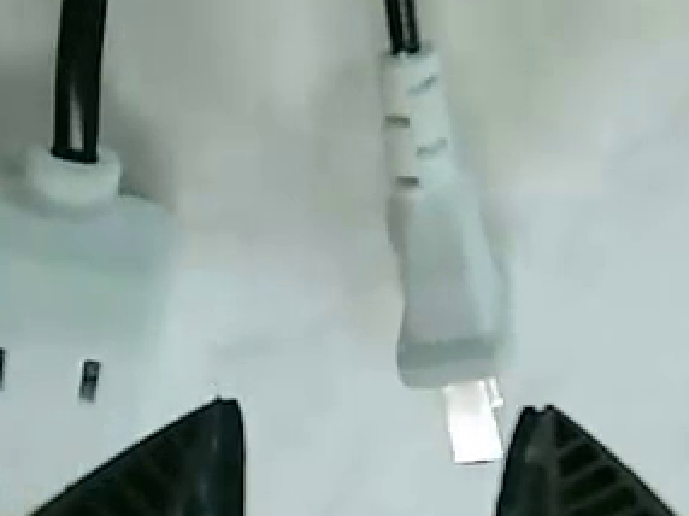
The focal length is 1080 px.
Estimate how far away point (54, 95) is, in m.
0.14
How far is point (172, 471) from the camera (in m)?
0.12
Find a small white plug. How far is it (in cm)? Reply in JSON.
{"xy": [451, 346], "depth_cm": 14.9}
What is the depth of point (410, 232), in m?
0.14
